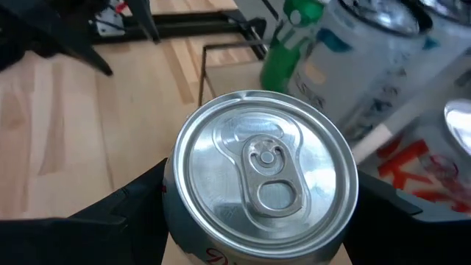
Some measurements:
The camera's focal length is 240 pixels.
Moving a pointer leftward across the image, is the silver-topped aluminium beverage can seen at (x=449, y=39) reached after the silver can seen at (x=370, y=36)?
=> no
If each half of the frame held a separate inventory, which half's inventory, left or right, would contain the silver can seen at (x=370, y=36)?
=> right
